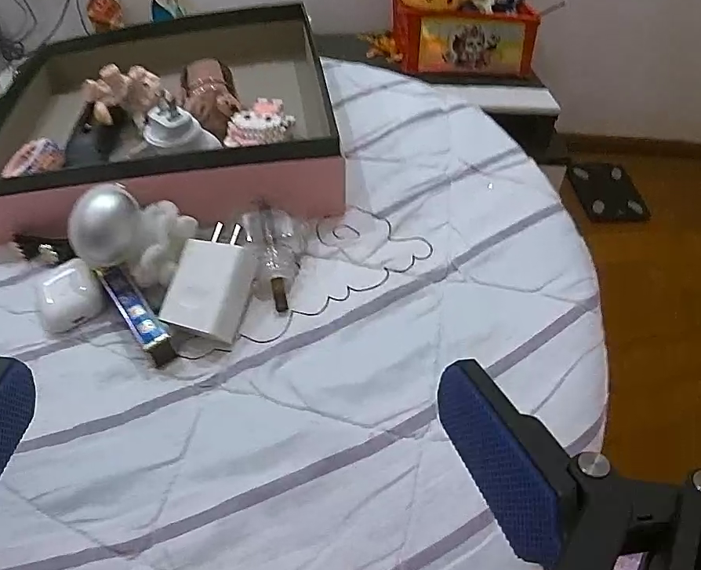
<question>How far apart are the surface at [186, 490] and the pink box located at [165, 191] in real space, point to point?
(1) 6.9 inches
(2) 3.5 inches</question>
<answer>(1) 6.9 inches</answer>
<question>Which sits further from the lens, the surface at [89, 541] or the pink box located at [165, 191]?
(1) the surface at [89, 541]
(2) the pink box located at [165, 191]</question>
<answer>(2) the pink box located at [165, 191]</answer>
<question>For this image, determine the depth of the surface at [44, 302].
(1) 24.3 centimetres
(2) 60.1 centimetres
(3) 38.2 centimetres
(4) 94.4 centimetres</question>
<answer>(1) 24.3 centimetres</answer>
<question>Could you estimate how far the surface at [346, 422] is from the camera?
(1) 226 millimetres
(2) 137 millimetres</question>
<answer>(1) 226 millimetres</answer>
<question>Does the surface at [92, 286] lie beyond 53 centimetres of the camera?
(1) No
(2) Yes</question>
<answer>(1) No</answer>
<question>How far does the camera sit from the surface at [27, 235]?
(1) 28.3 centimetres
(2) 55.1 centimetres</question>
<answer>(1) 28.3 centimetres</answer>
